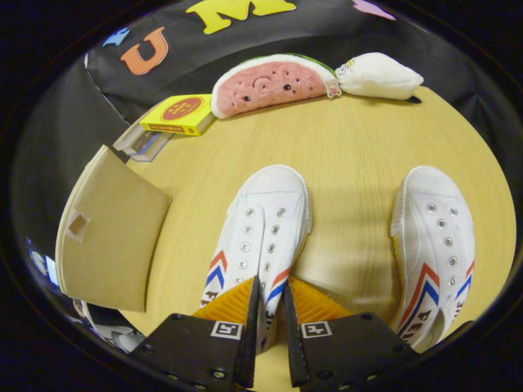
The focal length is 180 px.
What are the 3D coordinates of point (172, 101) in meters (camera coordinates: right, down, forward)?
(-0.319, -0.377, 0.465)

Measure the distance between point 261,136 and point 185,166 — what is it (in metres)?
0.178

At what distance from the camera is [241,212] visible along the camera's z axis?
0.175 metres

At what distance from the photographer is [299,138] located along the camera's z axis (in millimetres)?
268

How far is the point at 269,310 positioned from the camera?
0.356ft

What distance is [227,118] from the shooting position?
0.406m

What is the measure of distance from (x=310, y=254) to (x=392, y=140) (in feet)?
0.735

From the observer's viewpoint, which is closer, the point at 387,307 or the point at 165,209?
the point at 387,307

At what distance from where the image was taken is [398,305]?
0.088m

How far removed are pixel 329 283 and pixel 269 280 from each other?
0.193 ft

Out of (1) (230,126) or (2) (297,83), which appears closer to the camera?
(2) (297,83)

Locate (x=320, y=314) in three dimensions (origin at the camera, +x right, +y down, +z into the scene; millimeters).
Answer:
(33, 81, 76)

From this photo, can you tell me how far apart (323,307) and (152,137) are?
64.8 cm

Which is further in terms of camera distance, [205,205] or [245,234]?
[205,205]

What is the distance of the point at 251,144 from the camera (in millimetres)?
304

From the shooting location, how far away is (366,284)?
119 millimetres

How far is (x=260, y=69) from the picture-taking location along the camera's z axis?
0.891 ft

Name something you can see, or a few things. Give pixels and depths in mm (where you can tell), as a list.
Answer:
- wooden table (352, 142): 224 mm
- watermelon plush (271, 84): 292 mm
- white plush (379, 76)
- yellow box (180, 114): 416 mm
- storage box (107, 239)
